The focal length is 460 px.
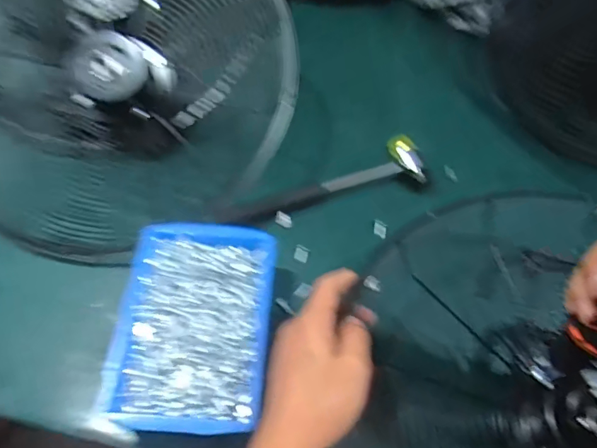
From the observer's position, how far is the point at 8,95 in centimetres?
60.8

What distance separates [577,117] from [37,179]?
71.2 centimetres

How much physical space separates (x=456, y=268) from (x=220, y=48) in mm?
421

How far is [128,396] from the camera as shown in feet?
1.35

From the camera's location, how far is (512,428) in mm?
398

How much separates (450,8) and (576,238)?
44.6 cm

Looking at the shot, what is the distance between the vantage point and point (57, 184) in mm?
586

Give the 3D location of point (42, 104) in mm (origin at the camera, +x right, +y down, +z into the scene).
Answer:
(-336, -157, 608)

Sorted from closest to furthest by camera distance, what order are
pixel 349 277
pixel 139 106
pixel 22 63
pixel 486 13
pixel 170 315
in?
pixel 349 277
pixel 170 315
pixel 139 106
pixel 22 63
pixel 486 13

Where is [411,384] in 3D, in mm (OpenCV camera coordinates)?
(104, 147, 423)

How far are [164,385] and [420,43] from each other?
75.7 centimetres

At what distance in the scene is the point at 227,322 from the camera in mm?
461

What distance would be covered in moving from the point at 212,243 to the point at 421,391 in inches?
10.02

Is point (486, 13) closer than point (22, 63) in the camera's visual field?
No

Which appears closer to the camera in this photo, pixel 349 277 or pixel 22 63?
pixel 349 277

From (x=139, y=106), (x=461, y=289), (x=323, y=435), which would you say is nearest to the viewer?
(x=323, y=435)

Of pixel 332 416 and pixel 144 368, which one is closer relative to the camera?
pixel 332 416

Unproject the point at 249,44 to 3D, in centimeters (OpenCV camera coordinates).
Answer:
(-6.6, -24.2, 62.3)

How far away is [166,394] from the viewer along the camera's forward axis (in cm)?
41.7

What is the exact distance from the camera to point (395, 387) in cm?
41.7

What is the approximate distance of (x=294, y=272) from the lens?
1.733 feet

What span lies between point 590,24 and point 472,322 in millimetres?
440

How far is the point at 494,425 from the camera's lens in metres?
0.40
